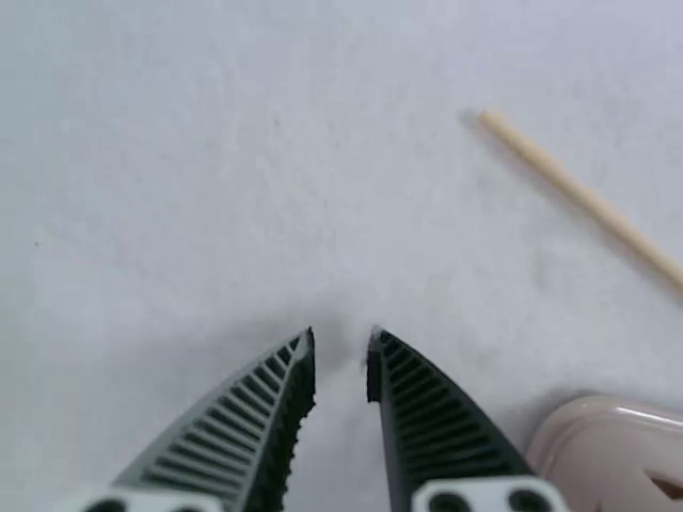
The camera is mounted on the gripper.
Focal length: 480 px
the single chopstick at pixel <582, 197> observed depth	14 centimetres
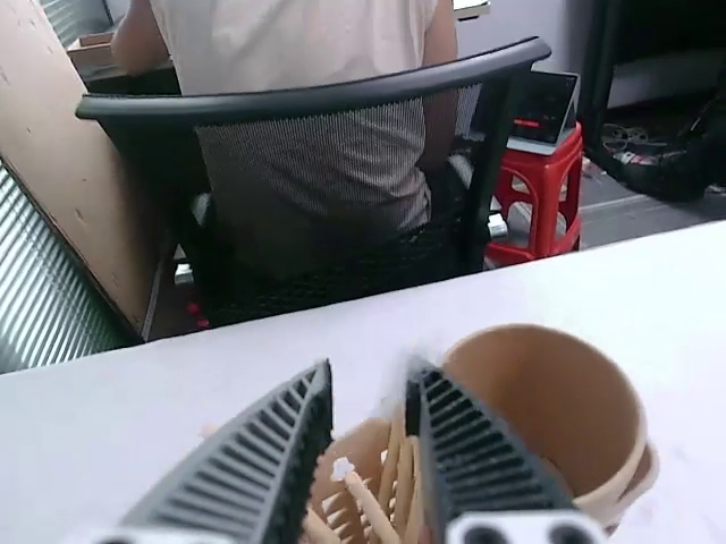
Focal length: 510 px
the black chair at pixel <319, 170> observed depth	66 centimetres
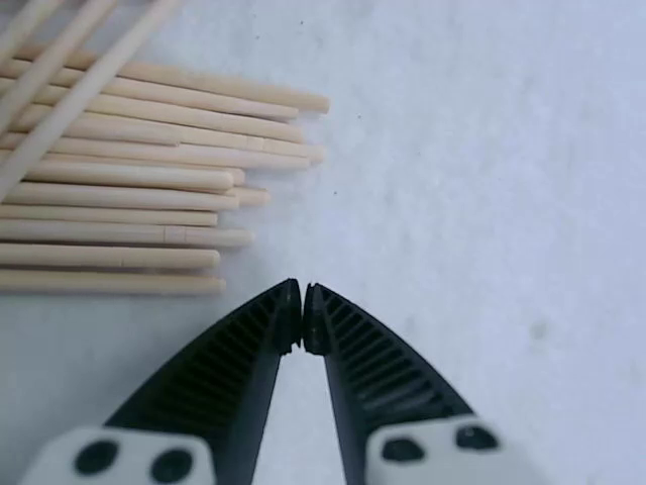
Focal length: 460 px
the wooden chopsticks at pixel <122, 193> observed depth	13 centimetres
